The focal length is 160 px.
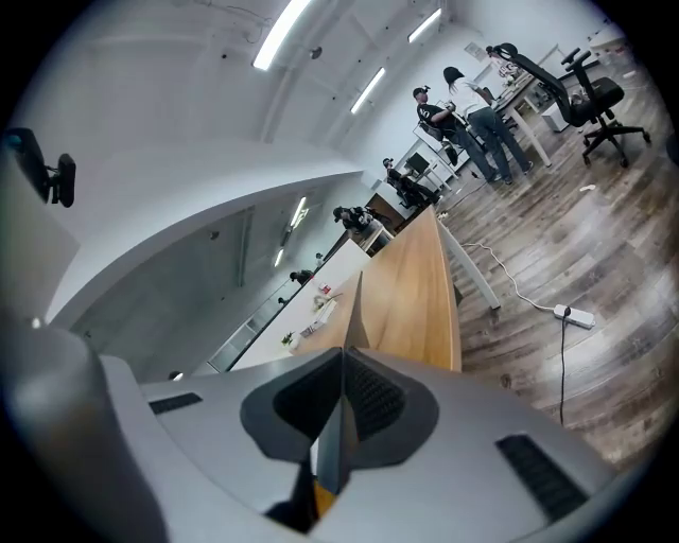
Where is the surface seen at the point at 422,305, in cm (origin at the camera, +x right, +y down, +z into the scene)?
(13.4, 6.3, 25.2)

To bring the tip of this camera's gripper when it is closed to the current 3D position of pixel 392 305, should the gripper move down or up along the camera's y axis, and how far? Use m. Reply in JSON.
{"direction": "down", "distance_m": 0.030}

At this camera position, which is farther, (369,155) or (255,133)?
(369,155)

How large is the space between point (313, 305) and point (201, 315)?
5187 millimetres

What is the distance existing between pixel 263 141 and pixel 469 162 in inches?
188.63

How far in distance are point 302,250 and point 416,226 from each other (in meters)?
5.66

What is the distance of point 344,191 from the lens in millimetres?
4866

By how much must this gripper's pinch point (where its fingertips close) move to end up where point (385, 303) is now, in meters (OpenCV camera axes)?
(0.110, 0.033, 0.274)

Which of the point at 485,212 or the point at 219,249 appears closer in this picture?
the point at 485,212

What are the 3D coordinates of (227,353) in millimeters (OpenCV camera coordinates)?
(-3572, 2624, 3991)

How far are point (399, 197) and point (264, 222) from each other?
396.8 cm

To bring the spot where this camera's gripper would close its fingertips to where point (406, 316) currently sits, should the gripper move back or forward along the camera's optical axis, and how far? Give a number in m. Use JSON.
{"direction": "forward", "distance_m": 0.163}

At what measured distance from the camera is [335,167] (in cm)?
335.2

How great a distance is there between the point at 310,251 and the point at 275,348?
5.21 m

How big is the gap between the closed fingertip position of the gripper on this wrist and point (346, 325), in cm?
40.3

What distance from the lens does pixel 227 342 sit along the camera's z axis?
4143 millimetres

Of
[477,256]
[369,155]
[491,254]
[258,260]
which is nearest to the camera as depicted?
[491,254]

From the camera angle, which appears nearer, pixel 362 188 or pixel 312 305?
pixel 312 305

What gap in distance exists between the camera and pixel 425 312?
0.23 m

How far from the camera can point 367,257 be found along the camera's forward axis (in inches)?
75.17

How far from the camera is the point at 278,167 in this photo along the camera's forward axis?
2.18m

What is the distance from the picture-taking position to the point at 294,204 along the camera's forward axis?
16.070ft

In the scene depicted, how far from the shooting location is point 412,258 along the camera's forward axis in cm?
44.8

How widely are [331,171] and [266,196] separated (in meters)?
1.83

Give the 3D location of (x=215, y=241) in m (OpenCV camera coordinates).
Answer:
(-2.906, -0.629, 3.079)

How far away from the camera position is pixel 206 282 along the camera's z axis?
3.62 metres

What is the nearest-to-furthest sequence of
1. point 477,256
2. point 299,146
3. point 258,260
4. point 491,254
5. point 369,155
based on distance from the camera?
1. point 491,254
2. point 477,256
3. point 299,146
4. point 369,155
5. point 258,260
